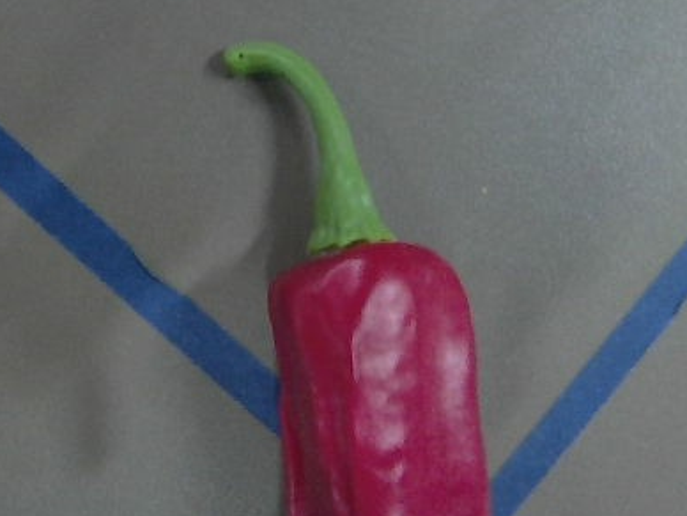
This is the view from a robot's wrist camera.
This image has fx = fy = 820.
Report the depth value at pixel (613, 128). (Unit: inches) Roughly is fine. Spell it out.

eight inches

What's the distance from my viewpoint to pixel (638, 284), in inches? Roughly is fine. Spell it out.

eight inches

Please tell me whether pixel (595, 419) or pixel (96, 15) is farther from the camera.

pixel (595, 419)

